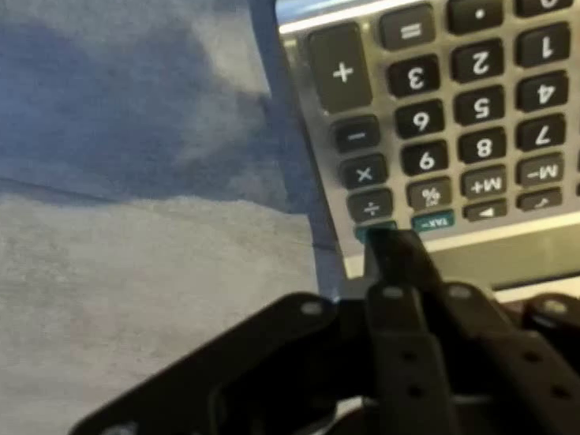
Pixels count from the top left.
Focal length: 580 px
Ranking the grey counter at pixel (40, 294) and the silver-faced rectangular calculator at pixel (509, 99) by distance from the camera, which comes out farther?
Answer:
The grey counter
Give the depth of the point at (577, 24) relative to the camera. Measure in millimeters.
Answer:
Approximately 149 mm
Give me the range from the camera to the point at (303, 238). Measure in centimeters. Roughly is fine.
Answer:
Approximately 21 cm
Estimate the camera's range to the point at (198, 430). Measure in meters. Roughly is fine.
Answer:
Approximately 0.09 m
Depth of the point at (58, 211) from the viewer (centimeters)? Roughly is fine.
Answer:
Approximately 20 cm
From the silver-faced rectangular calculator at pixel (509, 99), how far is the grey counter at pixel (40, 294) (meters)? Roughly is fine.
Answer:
Approximately 0.19 m
